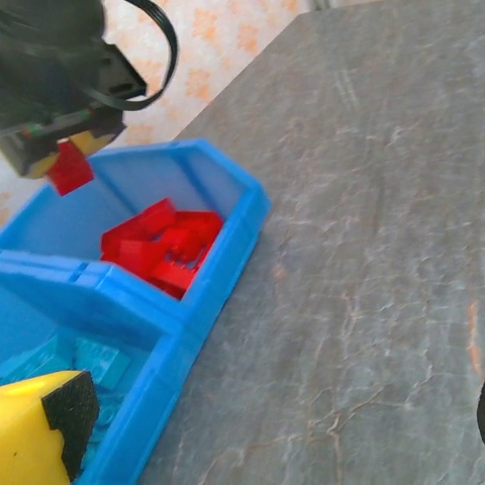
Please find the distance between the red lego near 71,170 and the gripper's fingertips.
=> 29.1cm
